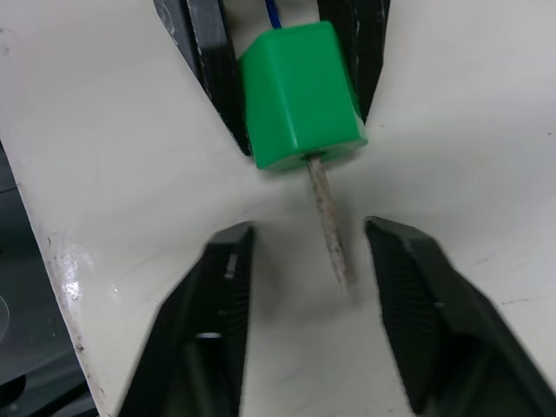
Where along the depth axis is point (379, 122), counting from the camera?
The distance between the lens and point (379, 122) is 10.7 centimetres.
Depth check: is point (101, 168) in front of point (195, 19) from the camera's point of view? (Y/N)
N.
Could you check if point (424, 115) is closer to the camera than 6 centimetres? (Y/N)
N.
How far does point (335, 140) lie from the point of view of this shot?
From the viewpoint of this photo, point (335, 140) is 8.2 centimetres away.
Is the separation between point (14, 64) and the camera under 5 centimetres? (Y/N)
N.
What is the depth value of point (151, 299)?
Seen from the camera, point (151, 299) lies at a depth of 10.0 centimetres.
